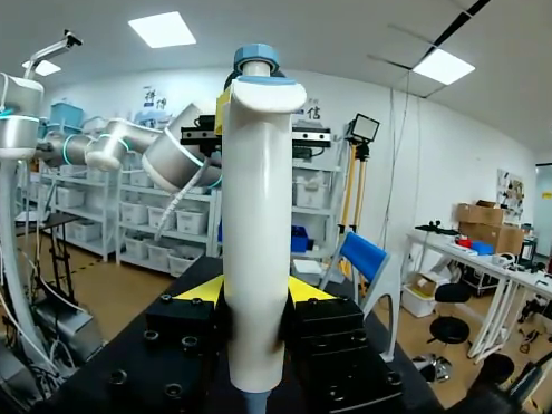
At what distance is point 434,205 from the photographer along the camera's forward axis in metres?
2.771

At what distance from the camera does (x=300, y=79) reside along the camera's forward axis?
8.611ft

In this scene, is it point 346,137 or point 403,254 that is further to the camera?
point 403,254

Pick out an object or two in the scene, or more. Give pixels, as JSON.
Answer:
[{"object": "pipette", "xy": [259, 211]}]

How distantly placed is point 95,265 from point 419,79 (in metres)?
4.497

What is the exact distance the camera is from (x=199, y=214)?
2.258 metres

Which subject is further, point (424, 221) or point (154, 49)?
point (424, 221)

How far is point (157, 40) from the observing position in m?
1.860

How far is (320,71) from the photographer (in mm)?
2581

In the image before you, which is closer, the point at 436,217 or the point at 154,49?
the point at 154,49

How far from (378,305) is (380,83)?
2.713 meters

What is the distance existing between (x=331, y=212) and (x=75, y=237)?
127.70 inches

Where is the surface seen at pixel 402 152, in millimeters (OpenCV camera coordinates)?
(1667, -686, 2714)

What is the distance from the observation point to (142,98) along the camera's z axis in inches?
102.76

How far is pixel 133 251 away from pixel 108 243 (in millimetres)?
443

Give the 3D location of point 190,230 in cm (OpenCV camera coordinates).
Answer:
(-86.9, 24.5, 227.8)

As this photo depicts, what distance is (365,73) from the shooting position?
2.409 metres

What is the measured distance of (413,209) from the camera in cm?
276.7
